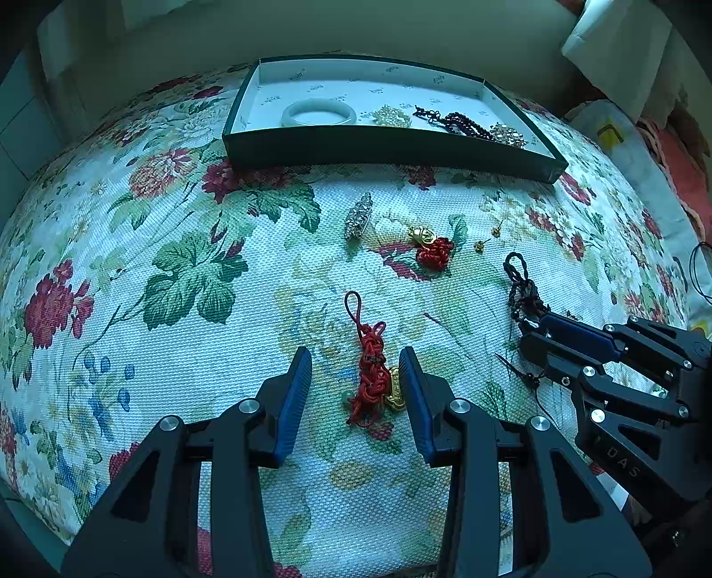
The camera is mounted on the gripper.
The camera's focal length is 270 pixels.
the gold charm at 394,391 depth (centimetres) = 12
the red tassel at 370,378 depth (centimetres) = 12
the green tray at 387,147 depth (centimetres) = 19
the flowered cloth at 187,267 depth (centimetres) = 14
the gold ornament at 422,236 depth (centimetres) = 17
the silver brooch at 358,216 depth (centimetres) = 16
